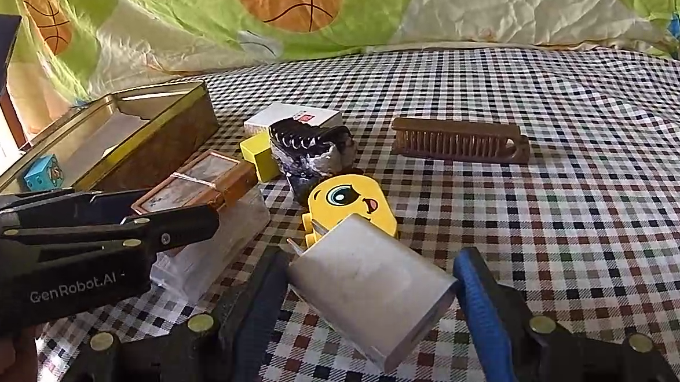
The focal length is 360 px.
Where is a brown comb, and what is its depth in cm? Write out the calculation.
Position in the image: (421, 137)
Edges: (395, 137), (529, 145)
Size in the image = sqrt((529 - 395)**2 + (145 - 137)**2) = 134 px
True size ~ 9.5 cm
Distance from the camera = focal length * true size / size in the image = 360 * 9.5 / 134 = 25.5 cm
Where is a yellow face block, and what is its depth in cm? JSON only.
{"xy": [340, 197], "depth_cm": 17.6}
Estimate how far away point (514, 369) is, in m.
0.063
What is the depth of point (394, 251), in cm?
11.4
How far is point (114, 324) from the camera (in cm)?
14.6
